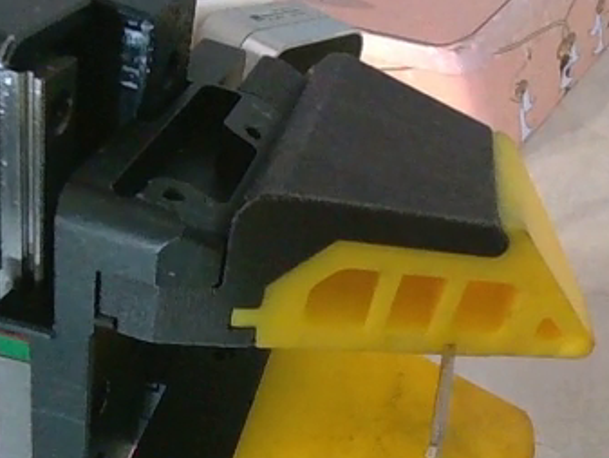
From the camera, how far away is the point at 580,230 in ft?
1.117

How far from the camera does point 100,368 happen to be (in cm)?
10.8

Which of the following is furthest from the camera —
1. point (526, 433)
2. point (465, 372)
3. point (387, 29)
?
point (387, 29)

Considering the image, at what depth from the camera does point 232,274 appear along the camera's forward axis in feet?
0.309

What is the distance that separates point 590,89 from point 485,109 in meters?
0.096

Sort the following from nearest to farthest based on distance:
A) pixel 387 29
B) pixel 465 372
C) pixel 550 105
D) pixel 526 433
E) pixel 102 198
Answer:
pixel 102 198, pixel 526 433, pixel 465 372, pixel 387 29, pixel 550 105

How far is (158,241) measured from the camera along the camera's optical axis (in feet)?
0.295

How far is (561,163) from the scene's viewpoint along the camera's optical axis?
1.238ft

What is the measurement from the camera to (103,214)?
0.091 metres

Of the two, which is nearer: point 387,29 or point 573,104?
point 387,29

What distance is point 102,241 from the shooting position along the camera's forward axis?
91 mm

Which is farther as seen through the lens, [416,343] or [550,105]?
[550,105]

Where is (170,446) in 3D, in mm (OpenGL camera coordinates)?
(-23, -38, -125)

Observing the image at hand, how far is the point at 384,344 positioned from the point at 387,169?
0.087ft

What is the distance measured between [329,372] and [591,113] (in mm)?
314

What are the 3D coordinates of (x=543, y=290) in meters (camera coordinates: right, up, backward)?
(0.037, -0.009, -0.105)

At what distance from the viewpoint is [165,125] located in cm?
10.8

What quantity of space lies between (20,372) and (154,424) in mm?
29

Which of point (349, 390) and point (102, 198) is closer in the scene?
point (102, 198)

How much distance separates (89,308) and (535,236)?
0.063m

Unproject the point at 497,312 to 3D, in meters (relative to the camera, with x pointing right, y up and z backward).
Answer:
(0.031, -0.013, -0.109)

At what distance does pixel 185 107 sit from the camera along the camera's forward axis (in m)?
0.114
